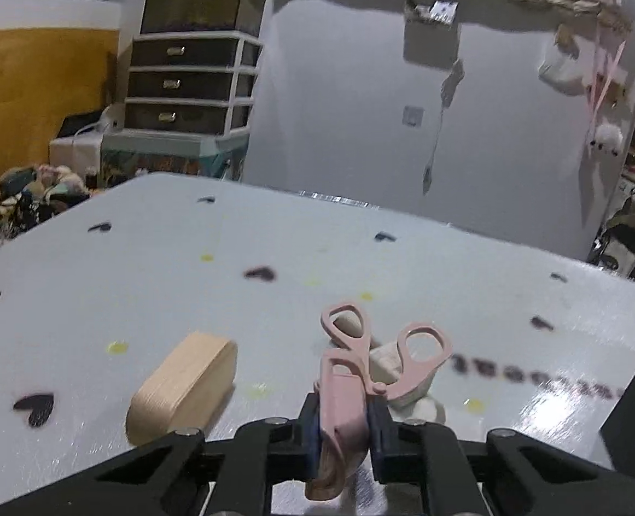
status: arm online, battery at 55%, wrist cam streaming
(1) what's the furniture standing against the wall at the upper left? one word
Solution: Drawers
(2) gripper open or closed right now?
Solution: Closed on an object
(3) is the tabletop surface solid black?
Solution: No, it's whitish
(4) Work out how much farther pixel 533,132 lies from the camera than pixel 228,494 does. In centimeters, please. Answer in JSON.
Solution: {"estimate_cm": 95.3}
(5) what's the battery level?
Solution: 55%
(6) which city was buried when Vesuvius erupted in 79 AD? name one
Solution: Pompeii was buried by the eruption of Vesuvius in 79 AD.
